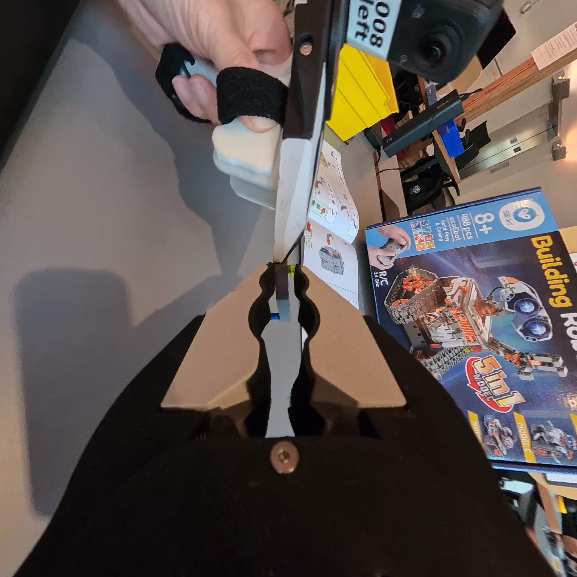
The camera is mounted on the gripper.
**quick q: point (561, 0) farther from cam than the blue toy box at pixel (483, 328)? Answer yes or no.**
yes

**Give the depth of point (174, 187) relative to the camera. A rough figure will do.**
0.20 metres

**I'd like to know which is nearer the camera: point (222, 177) or point (32, 471).**
point (32, 471)

**For this image, determine the depth of point (71, 83). A rough figure will do.**
0.16 metres

**Which is further off, point (527, 115) or point (512, 324)?**
point (527, 115)

